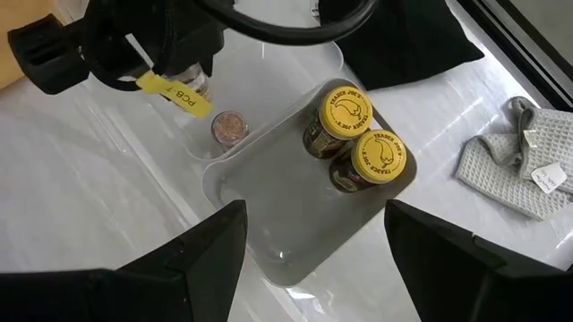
(1) The grey cloth @ (500,160) stays where it is. Does the jar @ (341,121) need to be moved left or right to reach it?
Solution: right
(2) The jar is fixed in place. Closer to the camera or farther from it: which way does the grey cloth @ (500,160) have to go to reach it?
Solution: closer
